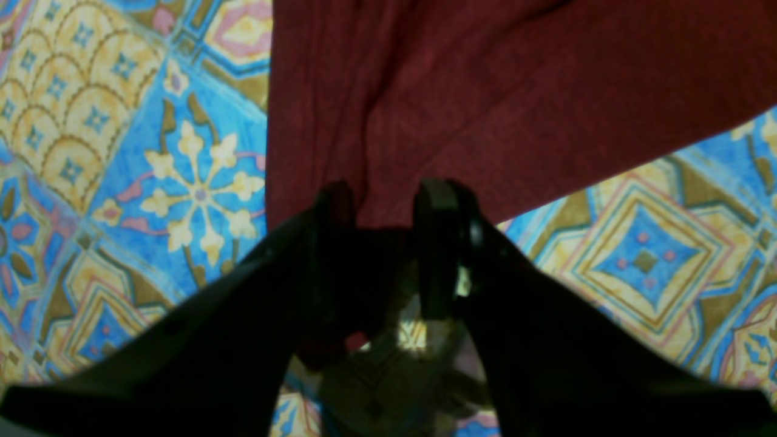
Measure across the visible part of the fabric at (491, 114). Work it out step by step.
Actual size ≈ 19.3 cm
Opposite edges: (272, 114), (755, 114)
Apparent size = 755 − 272 = 483 px
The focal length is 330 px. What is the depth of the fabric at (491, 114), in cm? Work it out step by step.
Distance from the camera = focal length × actual size / apparent size = 330 × 19.3 / 483 = 13.2 cm
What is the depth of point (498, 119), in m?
0.135
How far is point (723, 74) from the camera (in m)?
0.124
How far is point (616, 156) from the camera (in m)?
0.131
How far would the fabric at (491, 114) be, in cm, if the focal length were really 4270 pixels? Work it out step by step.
Distance from the camera = focal length × actual size / apparent size = 4270 × 19.3 / 483 = 170.6 cm
